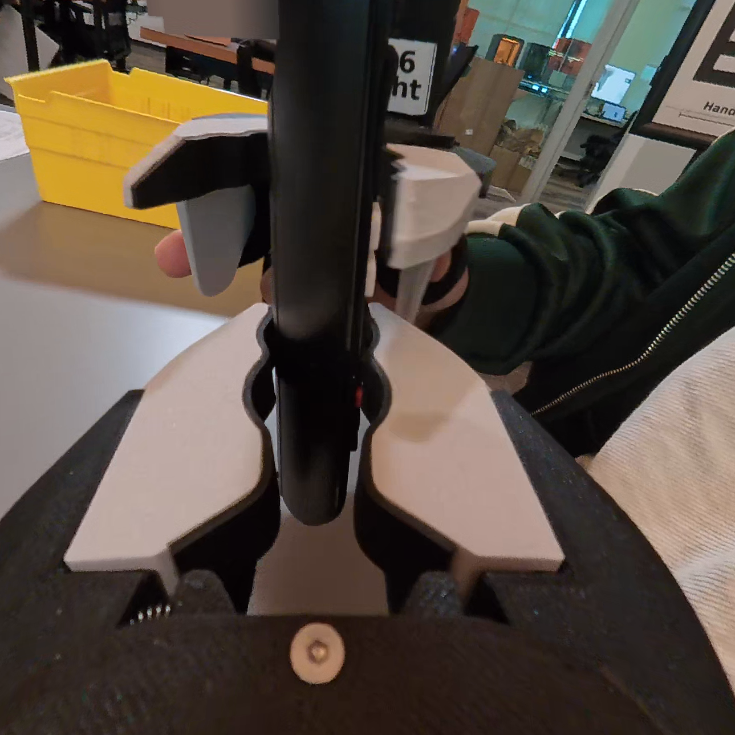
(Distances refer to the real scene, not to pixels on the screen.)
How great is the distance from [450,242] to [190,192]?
7.0 cm

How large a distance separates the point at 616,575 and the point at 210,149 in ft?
0.416

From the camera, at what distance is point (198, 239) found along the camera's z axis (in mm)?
143

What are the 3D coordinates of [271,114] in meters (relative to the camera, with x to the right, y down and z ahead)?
(-0.018, -0.047, 0.080)

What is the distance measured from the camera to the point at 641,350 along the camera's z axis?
319 mm

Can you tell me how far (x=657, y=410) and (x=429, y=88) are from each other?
0.217m

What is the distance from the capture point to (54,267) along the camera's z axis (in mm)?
327

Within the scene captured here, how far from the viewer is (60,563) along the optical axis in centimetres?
6.1

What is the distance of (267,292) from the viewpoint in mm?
199

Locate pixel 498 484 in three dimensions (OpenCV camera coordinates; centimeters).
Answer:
(2.0, 1.8, 7.7)

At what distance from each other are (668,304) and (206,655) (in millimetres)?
334

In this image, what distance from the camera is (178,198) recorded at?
4.48 inches

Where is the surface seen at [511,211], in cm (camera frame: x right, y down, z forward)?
(14.1, -16.1, 46.7)

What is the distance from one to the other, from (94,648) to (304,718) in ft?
0.079

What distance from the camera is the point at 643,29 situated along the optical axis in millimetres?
3949

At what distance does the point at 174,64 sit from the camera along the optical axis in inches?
60.83

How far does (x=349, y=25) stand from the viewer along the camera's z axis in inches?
2.70

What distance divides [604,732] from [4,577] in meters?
0.072
